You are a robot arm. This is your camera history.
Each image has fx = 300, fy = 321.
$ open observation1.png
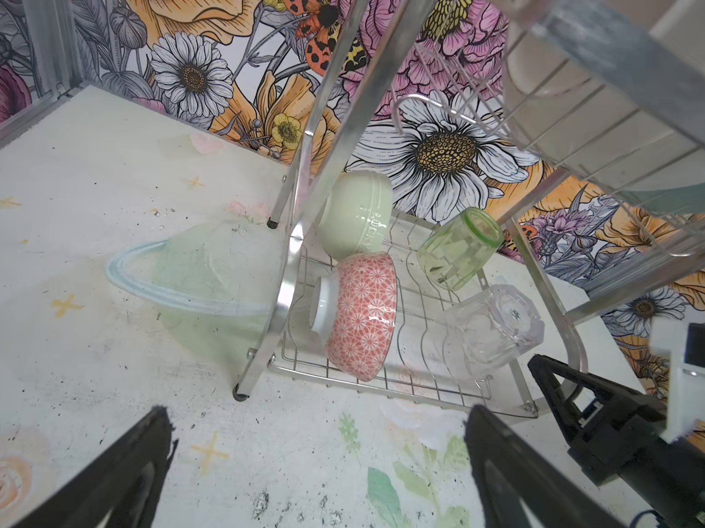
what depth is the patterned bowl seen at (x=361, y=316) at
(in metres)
0.25
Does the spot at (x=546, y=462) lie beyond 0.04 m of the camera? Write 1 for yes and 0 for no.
1
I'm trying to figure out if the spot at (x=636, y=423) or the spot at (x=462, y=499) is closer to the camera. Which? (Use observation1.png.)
spot at (x=636, y=423)
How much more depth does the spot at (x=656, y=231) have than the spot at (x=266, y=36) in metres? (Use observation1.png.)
0.30
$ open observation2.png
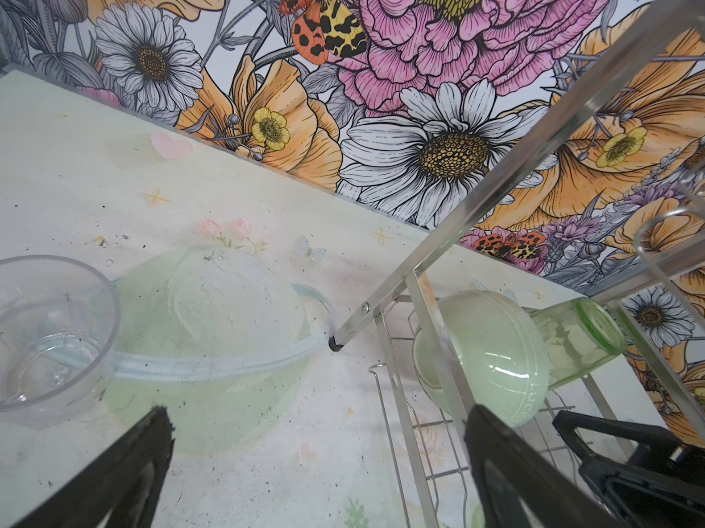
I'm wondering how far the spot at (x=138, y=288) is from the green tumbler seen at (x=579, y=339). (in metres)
0.46
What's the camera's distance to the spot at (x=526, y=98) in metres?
0.44
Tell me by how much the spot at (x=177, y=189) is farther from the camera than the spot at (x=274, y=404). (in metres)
0.07
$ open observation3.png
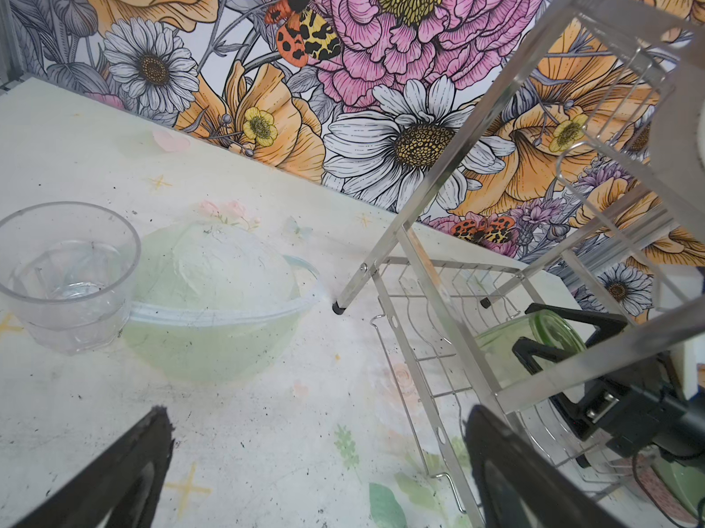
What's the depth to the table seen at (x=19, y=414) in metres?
0.19
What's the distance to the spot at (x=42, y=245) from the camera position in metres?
0.20
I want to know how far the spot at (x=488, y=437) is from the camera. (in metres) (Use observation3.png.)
0.09
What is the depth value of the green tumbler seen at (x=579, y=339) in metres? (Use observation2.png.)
0.36
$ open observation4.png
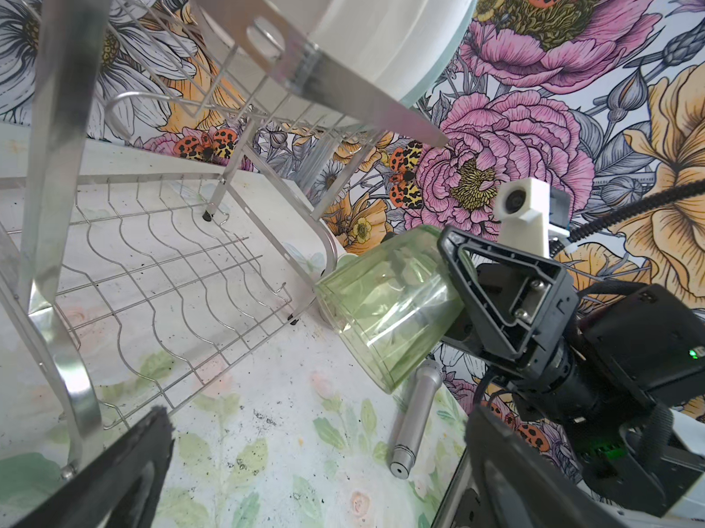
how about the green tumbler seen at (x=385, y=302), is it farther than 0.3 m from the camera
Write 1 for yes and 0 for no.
0
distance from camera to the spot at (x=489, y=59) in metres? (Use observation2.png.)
0.40
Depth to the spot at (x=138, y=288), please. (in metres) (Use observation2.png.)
0.26
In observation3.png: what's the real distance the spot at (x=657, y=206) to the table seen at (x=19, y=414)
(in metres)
1.02
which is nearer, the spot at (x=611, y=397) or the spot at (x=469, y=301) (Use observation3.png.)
spot at (x=611, y=397)
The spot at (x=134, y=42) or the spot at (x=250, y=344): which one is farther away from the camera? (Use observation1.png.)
spot at (x=134, y=42)
